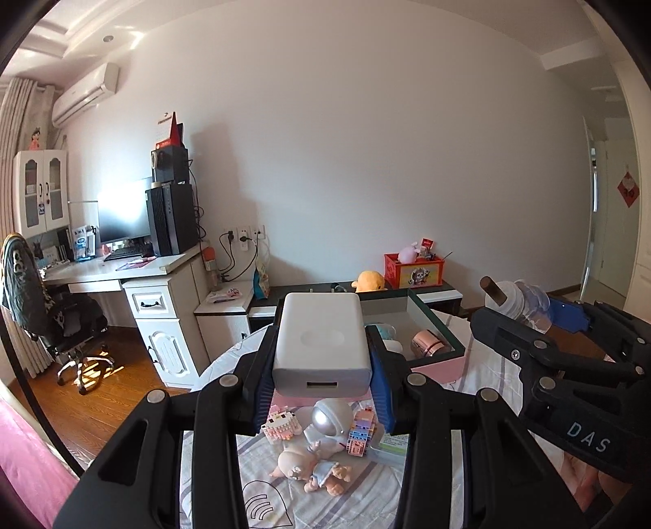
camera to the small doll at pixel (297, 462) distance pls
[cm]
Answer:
18.7
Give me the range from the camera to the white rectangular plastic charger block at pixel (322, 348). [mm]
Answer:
96
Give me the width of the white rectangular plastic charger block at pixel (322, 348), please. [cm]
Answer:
3.7
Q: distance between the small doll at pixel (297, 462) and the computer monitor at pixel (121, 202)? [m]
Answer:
1.709
